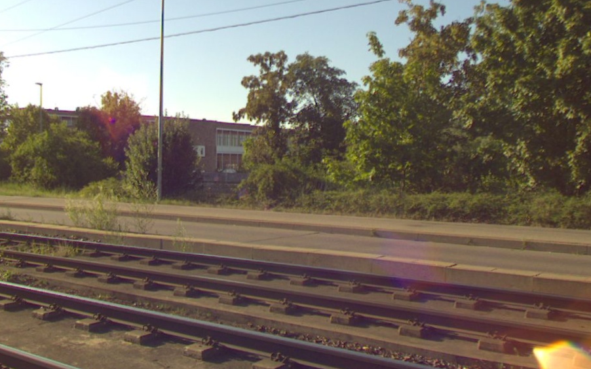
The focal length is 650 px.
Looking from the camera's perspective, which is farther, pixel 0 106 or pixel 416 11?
pixel 0 106

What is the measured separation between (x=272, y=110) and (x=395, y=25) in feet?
48.6

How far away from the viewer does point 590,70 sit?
1448cm

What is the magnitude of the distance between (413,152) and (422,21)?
13882mm

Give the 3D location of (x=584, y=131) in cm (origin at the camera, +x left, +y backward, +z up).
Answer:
(-581, -1468, 109)

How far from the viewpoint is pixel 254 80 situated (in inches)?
1816

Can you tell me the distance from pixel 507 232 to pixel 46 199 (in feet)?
59.7

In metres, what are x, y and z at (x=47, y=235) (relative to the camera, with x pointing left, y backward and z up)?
(5.16, -13.08, -1.07)

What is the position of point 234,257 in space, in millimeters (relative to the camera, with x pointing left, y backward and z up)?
(987, -10516, -1138)

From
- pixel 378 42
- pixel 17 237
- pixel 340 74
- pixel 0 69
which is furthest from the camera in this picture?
pixel 0 69

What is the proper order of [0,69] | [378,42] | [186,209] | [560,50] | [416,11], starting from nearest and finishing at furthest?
[560,50], [378,42], [186,209], [416,11], [0,69]

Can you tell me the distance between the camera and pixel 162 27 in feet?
71.1

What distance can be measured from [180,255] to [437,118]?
32.7ft

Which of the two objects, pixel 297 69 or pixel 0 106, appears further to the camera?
pixel 0 106

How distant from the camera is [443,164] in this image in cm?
1908

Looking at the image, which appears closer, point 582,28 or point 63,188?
point 582,28

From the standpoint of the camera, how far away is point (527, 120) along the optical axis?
53.1ft

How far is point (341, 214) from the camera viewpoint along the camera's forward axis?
18027mm

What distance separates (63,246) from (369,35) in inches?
428

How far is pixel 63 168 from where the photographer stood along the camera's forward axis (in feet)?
97.3

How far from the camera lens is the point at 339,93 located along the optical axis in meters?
43.8

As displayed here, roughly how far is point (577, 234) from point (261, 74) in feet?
106

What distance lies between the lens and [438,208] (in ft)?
54.7
